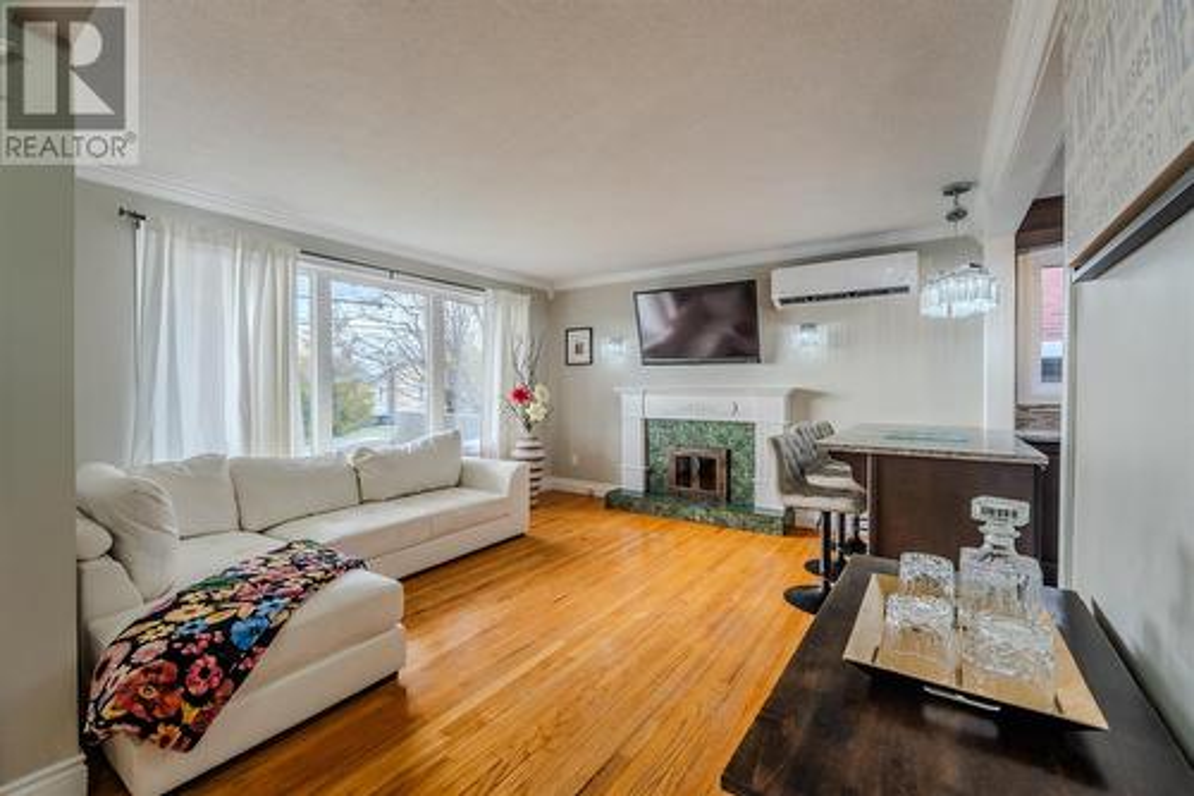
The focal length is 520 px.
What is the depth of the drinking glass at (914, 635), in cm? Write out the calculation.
Endpoints: (941, 597), (941, 676)
Actual span ≈ 13.5 cm
Apparent span = 676 − 597 = 79 px
Depth = focal length × actual span / apparent span = 520 × 13.5 / 79 = 88.9 cm
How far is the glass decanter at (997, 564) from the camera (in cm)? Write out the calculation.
Endpoints: (990, 496), (1008, 616)
Actual span ≈ 22.8 cm
Apparent span = √((1008 − 990)² + (616 − 496)²) = 121 px
Depth = focal length × actual span / apparent span = 520 × 22.8 / 121 = 98.0 cm
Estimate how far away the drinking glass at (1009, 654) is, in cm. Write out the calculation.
Endpoints: (969, 616), (1053, 707)
Actual span ≈ 19.1 cm
Apparent span = √((1053 − 969)² + (707 − 616)²) = 124 px
Depth = focal length × actual span / apparent span = 520 × 19.1 / 124 = 80.1 cm
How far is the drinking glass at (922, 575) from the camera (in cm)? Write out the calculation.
Endpoints: (897, 575), (954, 575)
Actual span ≈ 11.5 cm
Apparent span = 954 − 897 = 57 px
Depth = focal length × actual span / apparent span = 520 × 11.5 / 57 = 104.9 cm
